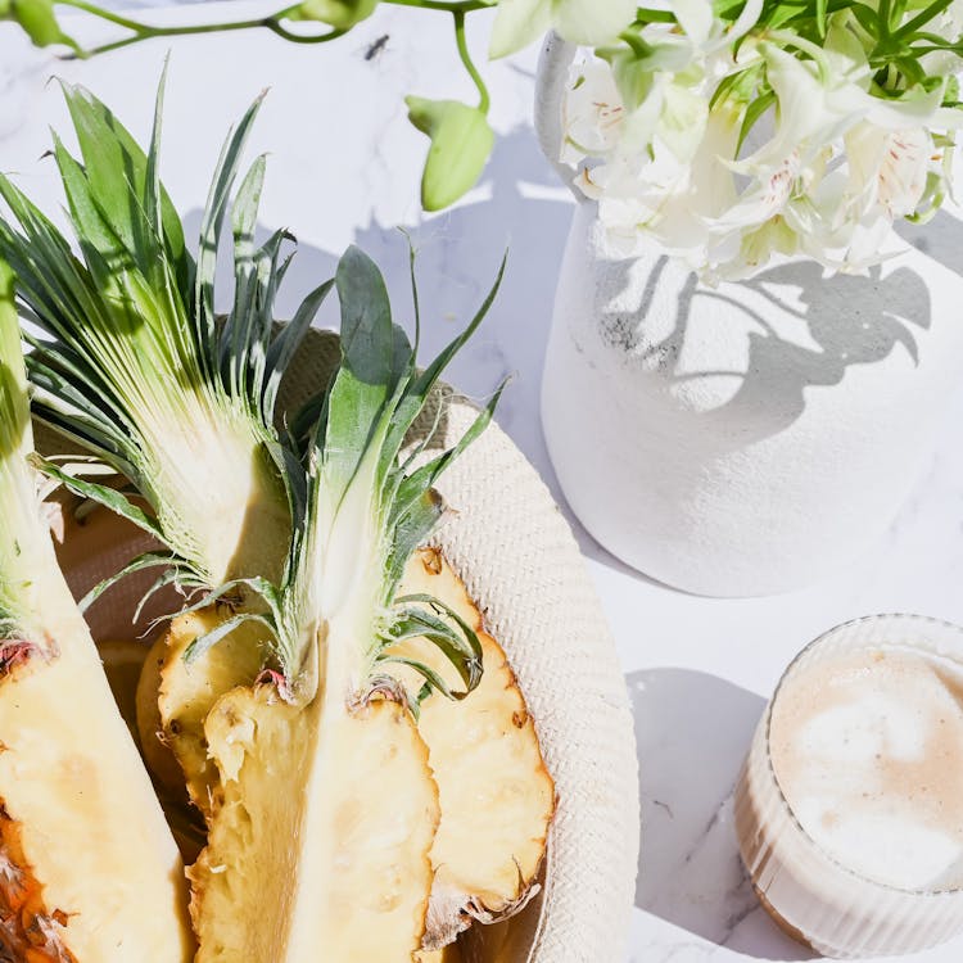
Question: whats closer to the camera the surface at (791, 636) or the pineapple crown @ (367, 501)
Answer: Depth-wise, of the surface at (791, 636) and the pineapple crown @ (367, 501), the nearer is the pineapple crown @ (367, 501).

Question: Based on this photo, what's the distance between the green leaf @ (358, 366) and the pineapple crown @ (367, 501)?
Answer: A string stretched from the green leaf @ (358, 366) to the pineapple crown @ (367, 501) would measure 2 inches.

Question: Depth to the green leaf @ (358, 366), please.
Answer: The scene depth at the green leaf @ (358, 366) is 27 inches.

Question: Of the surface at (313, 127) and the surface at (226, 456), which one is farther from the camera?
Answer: Of the surface at (226, 456) and the surface at (313, 127), the camera is farther from the surface at (313, 127).

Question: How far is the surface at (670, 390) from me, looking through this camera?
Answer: The scene depth at the surface at (670, 390) is 29 inches.

